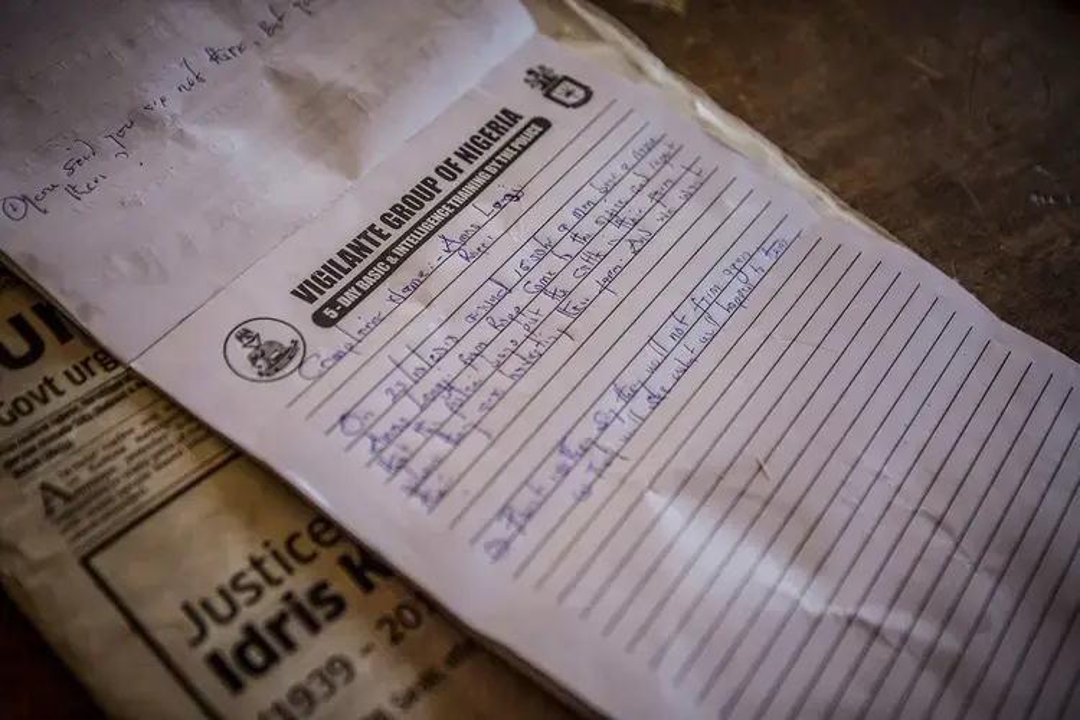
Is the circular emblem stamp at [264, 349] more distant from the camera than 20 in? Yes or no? no
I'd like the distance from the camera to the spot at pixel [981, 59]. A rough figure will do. 34 cm
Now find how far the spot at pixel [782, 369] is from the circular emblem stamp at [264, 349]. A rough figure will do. 14 cm
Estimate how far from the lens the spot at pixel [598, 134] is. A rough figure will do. 30 cm
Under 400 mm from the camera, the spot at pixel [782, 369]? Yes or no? yes
